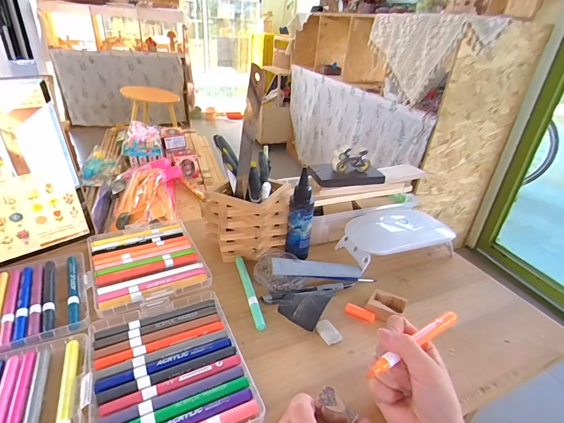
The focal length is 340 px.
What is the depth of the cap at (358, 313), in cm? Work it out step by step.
Opposite edges: (345, 307), (375, 318)
True size parallel to the image plane ≈ 4.3 cm
Size in the image = √((375 − 345)² + (318 − 307)²) = 32 px
Depth = focal length × true size ÷ size in the image = 340 × 4.3 ÷ 32 = 45.7 cm
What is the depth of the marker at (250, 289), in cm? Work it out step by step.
Opposite edges: (238, 256), (262, 330)
True size parallel to the image plane ≈ 11.0 cm
Size in the image = √((262 − 238)² + (330 − 256)²) = 78 px
Depth = focal length × true size ÷ size in the image = 340 × 11.0 ÷ 78 = 47.9 cm
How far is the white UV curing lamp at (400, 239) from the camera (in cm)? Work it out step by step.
Opposite edges: (334, 248), (447, 226)
True size parallel to the image plane ≈ 19.3 cm
Size in the image = √((447 − 334)² + (248 − 226)²) = 115 px
Depth = focal length × true size ÷ size in the image = 340 × 19.3 ÷ 115 = 57.1 cm
